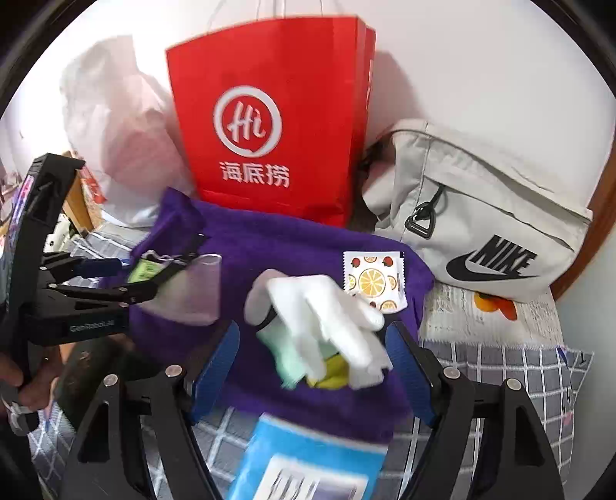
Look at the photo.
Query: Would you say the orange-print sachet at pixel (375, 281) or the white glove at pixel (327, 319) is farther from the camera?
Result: orange-print sachet
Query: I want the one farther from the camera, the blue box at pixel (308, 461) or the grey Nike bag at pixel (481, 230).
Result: grey Nike bag
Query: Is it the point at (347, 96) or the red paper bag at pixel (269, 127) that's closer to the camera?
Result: point at (347, 96)
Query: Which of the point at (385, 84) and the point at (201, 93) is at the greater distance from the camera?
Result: point at (385, 84)
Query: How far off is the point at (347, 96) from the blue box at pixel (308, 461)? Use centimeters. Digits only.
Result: 28.4
